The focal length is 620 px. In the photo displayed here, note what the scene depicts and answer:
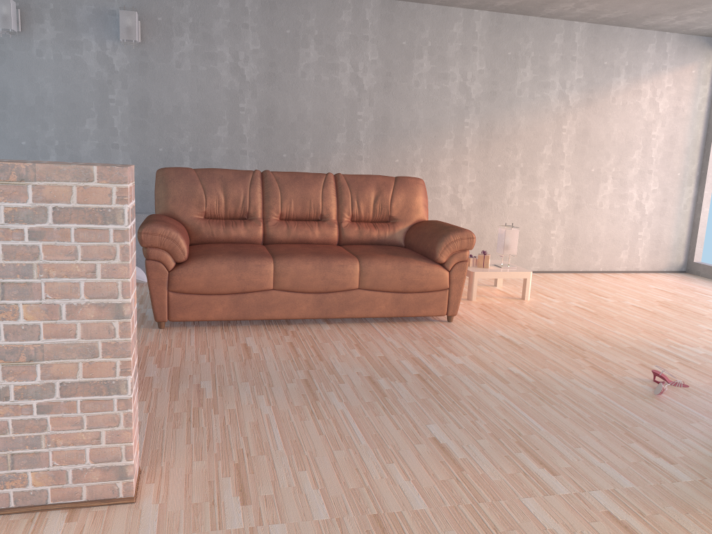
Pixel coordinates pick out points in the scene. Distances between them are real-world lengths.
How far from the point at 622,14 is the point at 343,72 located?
257cm

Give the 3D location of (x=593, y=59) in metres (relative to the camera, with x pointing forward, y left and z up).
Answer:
(6.06, -2.33, 2.04)

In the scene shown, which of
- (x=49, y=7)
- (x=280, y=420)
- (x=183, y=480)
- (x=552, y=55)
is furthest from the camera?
(x=552, y=55)

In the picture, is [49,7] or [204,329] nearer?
[204,329]

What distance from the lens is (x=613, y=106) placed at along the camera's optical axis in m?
6.21

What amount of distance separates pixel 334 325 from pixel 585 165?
11.8 feet

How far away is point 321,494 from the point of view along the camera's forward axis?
6.77ft

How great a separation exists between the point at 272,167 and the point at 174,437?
11.3 feet

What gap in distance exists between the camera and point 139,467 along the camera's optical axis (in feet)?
7.03

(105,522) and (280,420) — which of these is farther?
(280,420)

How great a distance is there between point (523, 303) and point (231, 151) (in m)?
2.79

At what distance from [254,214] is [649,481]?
122 inches

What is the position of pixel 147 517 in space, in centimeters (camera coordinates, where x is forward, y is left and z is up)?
(189, 64, -77)

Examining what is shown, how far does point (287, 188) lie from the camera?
4.54 meters

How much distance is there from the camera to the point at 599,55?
607 centimetres

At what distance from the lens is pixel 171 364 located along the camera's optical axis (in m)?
3.20

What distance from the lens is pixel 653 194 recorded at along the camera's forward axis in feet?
21.4

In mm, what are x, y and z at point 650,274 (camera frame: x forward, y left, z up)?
(6566, -3136, -85)

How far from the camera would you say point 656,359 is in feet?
12.1

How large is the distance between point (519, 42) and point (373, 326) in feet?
11.1

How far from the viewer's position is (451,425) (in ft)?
8.69

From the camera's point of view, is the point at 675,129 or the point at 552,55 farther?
the point at 675,129

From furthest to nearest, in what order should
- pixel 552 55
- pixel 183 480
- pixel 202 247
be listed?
1. pixel 552 55
2. pixel 202 247
3. pixel 183 480
